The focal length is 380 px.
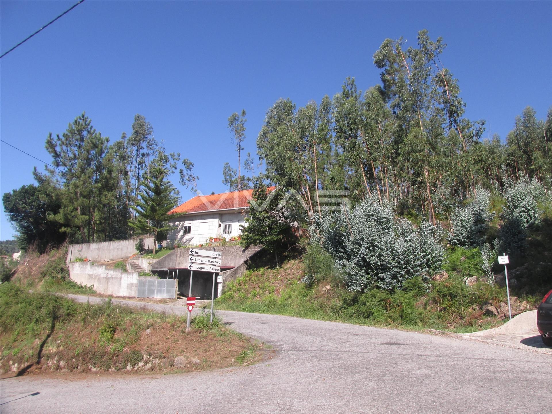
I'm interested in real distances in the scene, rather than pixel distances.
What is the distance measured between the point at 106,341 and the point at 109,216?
42.7 m

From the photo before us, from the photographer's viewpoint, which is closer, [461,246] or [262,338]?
[262,338]

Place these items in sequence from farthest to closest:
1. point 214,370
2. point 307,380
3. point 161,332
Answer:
point 161,332 > point 214,370 > point 307,380

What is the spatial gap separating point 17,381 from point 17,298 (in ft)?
27.9

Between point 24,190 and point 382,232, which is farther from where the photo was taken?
point 24,190

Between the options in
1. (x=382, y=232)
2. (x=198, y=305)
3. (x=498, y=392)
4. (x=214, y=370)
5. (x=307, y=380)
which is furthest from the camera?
(x=198, y=305)

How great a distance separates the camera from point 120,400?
6773 mm

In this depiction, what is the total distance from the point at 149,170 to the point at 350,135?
36327 mm

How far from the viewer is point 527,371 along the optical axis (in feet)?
22.3

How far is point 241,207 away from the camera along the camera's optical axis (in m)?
34.6

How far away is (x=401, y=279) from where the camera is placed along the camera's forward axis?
52.9ft

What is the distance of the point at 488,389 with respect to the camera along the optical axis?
579 centimetres

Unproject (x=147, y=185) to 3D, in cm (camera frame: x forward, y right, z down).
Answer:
(3628, -1243, -209)

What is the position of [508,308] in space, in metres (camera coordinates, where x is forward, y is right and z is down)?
(13.25, 8.17, 3.56)

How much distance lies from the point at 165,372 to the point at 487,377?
681 cm

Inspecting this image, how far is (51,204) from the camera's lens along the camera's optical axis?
43.2 metres

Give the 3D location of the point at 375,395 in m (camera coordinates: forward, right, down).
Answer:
(5.80, 1.53, 2.90)

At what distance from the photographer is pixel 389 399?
18.2 ft

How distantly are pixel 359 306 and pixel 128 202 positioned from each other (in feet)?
139

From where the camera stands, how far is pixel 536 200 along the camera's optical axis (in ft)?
68.2

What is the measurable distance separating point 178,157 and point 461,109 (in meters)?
38.1

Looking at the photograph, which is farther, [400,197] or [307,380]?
[400,197]

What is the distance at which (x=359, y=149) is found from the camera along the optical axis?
20.0 metres
